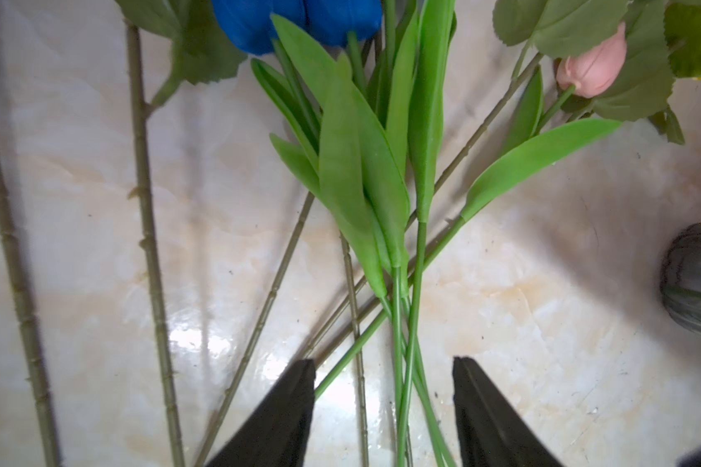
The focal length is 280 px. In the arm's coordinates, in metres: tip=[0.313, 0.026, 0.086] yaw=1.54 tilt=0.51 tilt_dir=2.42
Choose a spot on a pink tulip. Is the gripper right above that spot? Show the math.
Pink tulip: pixel (594, 68)
Spot straight below the gripper: (339, 294)
Gap right in the picture ≈ 0.162 m
Gap up in the picture ≈ 0.132 m
Picture right, in the arm's axes = (cos(yaw), sin(yaw)) = (cos(1.54), sin(1.54)) = (0.031, 1.000)
Picture up, in the arm's axes = (-sin(yaw), cos(yaw)) = (-1.000, 0.031)
Move = gap right × picture right + gap up × picture up = 0.162 × (0.031, 1.000) + 0.132 × (-1.000, 0.031) = (-0.127, 0.166) m
New position = tip + move = (0.313, 0.026) + (-0.127, 0.166) = (0.186, 0.192) m
Length of the move = √((-0.127)² + 0.166²) = 0.209 m
Lined up (within 0.02 m)? 0.209 ≥ 0.02, so no
